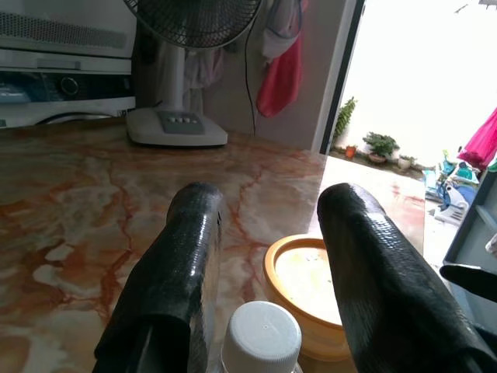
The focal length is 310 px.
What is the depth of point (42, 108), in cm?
89.2
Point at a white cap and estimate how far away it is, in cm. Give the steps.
Location: (262, 335)
Edge pixels: (224, 336), (300, 336)
Size in pixels = 300 - 224 = 76 px
True size ~ 2.9 cm
Distance = focal length * true size / size in pixels = 310 * 2.9 / 76 = 11.8 cm
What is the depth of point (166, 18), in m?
0.697
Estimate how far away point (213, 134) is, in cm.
77.7
